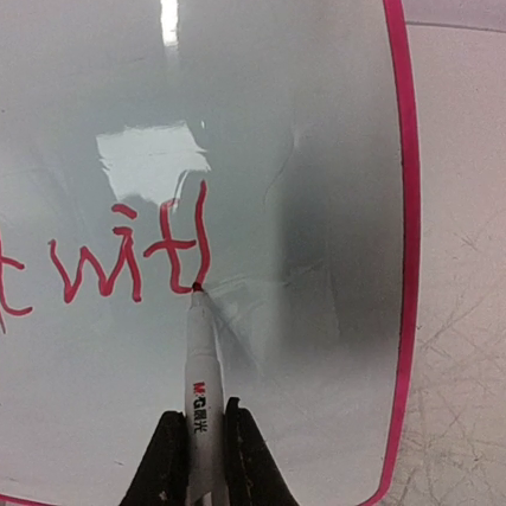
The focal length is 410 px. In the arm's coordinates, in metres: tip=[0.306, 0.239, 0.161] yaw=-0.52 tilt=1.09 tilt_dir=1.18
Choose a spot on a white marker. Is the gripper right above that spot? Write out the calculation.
White marker: pixel (205, 410)
Where the gripper would land: (213, 426)
Error right in the image ≈ 0.000 m
Error up in the image ≈ 0.004 m
Image right, in the arm's axes = (cos(yaw), sin(yaw)) = (cos(-0.52), sin(-0.52)) = (0.868, -0.497)
Image up, in the arm's axes = (-sin(yaw), cos(yaw)) = (0.497, 0.868)
Move = error right × image right + error up × image up = 0.000 × (0.868, -0.497) + 0.004 × (0.497, 0.868) = (0.002, 0.003) m
Goal = tip + move = (0.306, 0.239) + (0.002, 0.003) = (0.308, 0.242) m
Length of the move = √(0.002² + 0.003²) = 0.004 m
Lined up (within 0.02 m)? 0.004 < 0.02, so yes
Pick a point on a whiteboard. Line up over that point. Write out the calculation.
Whiteboard: pixel (108, 126)
Where the gripper would land: (213, 426)
Error right in the image ≈ -0.027 m
Error up in the image ≈ 0.087 m
Image right, in the arm's axes = (cos(yaw), sin(yaw)) = (cos(-0.52), sin(-0.52)) = (0.868, -0.497)
Image up, in the arm's axes = (-sin(yaw), cos(yaw)) = (0.497, 0.868)
Move = error right × image right + error up × image up = -0.027 × (0.868, -0.497) + 0.087 × (0.497, 0.868) = (0.020, 0.089) m
Goal = tip + move = (0.306, 0.239) + (0.020, 0.089) = (0.326, 0.328) m
Length of the move = √(0.020² + 0.089²) = 0.091 m
Already lined up (within 0.02 m)? 0.091 ≥ 0.02, so no
